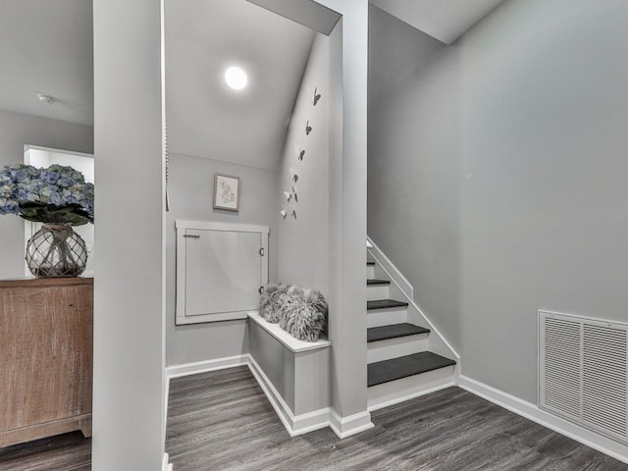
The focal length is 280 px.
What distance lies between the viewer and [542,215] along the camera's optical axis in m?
1.71

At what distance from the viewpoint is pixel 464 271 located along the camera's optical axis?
215cm

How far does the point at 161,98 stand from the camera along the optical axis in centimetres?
112

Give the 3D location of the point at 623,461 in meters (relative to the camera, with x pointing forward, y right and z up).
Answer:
(1.36, 1.51, -1.10)

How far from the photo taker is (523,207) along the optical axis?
1.80 metres

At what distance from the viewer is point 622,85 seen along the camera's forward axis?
4.61 feet

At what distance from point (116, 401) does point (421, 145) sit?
2691 millimetres

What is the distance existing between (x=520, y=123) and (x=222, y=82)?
85.3 inches

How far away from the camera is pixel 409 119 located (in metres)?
2.68

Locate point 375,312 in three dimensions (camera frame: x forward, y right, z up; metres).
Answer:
(2.37, 0.52, -0.66)

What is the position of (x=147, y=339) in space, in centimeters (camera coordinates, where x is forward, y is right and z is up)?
(105, -63, -39)

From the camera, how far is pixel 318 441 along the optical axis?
5.02ft

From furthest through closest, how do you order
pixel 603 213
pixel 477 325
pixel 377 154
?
pixel 377 154, pixel 477 325, pixel 603 213

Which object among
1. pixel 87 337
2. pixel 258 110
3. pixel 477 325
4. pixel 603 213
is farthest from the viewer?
pixel 258 110

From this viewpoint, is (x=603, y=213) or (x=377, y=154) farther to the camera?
(x=377, y=154)

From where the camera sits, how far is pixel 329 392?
1.71 m

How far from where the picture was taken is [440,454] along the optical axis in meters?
1.41

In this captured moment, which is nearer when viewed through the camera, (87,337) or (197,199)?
(87,337)

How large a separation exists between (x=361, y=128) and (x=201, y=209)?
1603 mm

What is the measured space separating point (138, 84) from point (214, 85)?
1.31 meters

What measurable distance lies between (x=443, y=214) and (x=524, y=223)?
603 mm

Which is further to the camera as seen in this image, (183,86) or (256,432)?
(183,86)

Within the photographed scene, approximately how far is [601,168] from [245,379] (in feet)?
8.88
